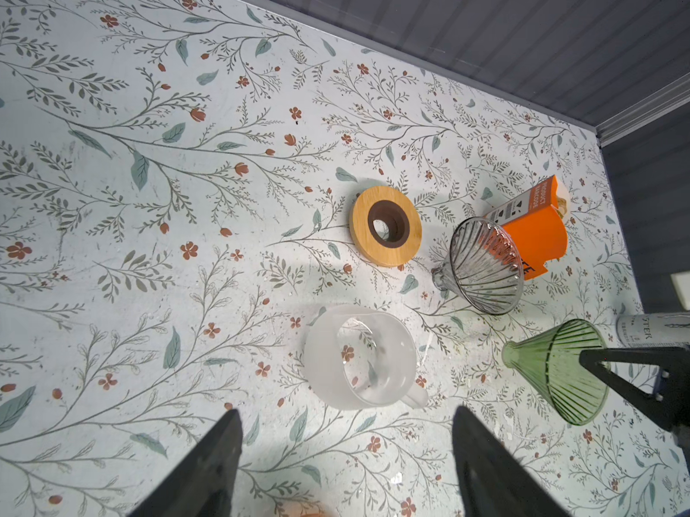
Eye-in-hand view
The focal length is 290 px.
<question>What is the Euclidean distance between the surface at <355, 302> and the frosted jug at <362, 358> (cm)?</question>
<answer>6.1 centimetres</answer>
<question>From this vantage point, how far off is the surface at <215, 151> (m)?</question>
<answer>0.331 metres</answer>
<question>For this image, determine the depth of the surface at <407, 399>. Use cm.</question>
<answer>33.4 centimetres</answer>
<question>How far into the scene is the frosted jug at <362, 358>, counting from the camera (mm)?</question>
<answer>340 millimetres</answer>
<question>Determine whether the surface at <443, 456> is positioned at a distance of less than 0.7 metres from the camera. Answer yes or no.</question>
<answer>yes</answer>
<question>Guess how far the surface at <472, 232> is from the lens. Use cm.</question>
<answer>36.0 centimetres</answer>
